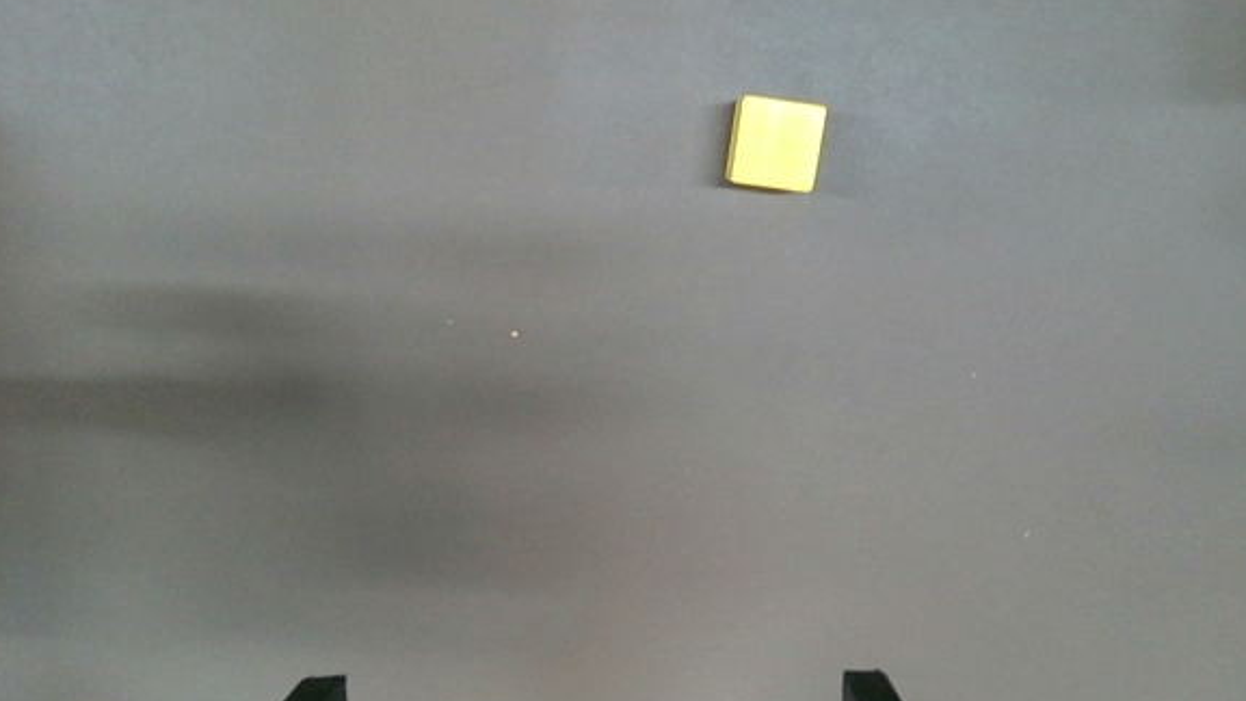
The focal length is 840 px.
To grasp the yellow block, the gripper must open about 5 centimetres.
In this image, the depth of the yellow block is roughly 49 centimetres.
